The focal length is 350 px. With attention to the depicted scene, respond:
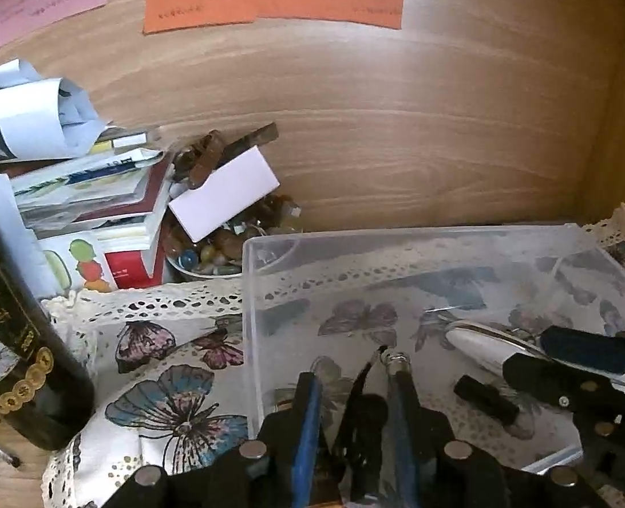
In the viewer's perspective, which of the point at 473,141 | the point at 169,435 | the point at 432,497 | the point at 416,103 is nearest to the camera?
the point at 432,497

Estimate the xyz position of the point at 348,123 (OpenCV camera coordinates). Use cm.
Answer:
(2.9, -11.5, 29.2)

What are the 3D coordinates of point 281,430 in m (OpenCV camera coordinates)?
(-0.009, 0.045, 0.082)

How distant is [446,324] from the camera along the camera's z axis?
0.237m

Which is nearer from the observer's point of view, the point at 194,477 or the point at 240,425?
the point at 194,477

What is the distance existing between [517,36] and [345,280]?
0.983ft

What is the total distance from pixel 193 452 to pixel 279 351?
8.6 centimetres

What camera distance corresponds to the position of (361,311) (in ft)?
0.816

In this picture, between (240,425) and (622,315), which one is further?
(622,315)

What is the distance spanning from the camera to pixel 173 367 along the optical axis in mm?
198

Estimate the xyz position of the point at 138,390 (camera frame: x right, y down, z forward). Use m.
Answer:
(-0.108, 0.077, 0.182)

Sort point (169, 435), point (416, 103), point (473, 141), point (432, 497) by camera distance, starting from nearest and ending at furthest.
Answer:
point (432, 497) → point (169, 435) → point (416, 103) → point (473, 141)

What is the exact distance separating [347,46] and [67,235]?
242mm

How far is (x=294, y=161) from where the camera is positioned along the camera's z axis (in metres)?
0.302

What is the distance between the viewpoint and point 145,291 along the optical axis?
206mm

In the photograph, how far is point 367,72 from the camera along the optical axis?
269 millimetres

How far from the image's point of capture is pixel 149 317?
8.32 inches

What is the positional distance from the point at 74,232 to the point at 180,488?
0.164m

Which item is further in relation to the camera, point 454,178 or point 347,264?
point 454,178

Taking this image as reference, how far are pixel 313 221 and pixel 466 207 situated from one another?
17.7 centimetres

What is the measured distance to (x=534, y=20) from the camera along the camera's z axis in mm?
247

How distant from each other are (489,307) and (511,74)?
241 millimetres

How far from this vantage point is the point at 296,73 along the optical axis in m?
0.259
